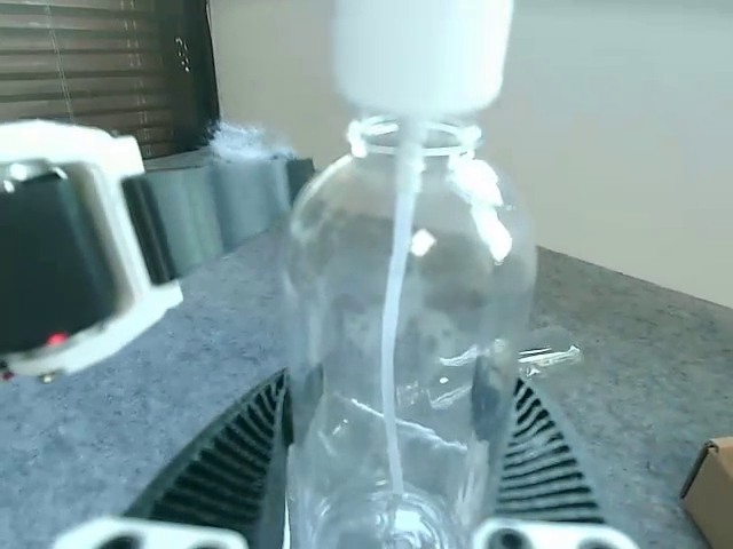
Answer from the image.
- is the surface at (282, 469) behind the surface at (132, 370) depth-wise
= No.
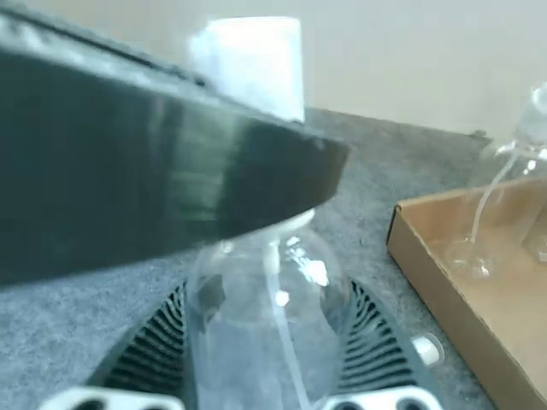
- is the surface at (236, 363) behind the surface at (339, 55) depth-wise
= No.
